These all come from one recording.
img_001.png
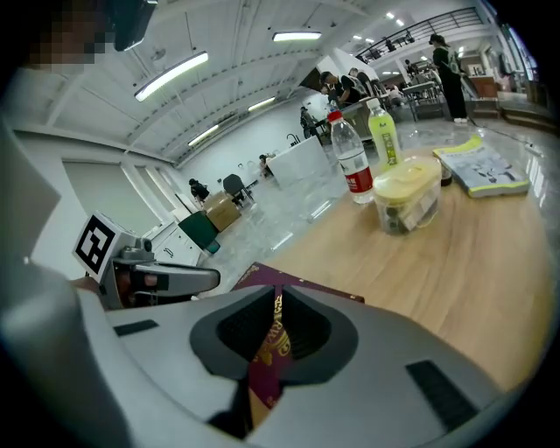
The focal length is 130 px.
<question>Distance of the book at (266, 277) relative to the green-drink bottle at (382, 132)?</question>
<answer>0.41m.</answer>
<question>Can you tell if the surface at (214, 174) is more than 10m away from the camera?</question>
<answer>No.</answer>
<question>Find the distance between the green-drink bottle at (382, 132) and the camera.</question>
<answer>0.23m.</answer>
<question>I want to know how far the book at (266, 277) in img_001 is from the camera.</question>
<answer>0.23m.</answer>
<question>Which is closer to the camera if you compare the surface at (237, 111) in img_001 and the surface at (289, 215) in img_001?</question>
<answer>The surface at (289, 215) in img_001.</answer>
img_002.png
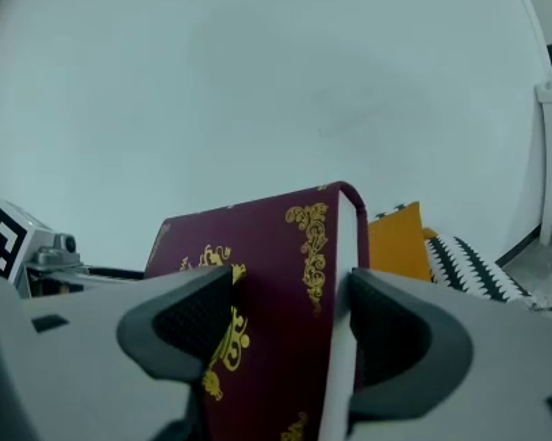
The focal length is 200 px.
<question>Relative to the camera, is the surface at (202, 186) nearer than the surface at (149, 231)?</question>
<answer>Yes.</answer>
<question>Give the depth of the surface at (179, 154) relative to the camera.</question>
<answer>0.59m.</answer>
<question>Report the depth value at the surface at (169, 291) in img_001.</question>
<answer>0.11m.</answer>
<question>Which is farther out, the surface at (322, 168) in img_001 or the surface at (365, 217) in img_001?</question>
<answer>The surface at (322, 168) in img_001.</answer>
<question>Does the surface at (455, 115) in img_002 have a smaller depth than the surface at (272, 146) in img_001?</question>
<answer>Yes.</answer>
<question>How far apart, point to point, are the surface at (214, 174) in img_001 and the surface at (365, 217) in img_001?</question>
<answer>5.35m.</answer>
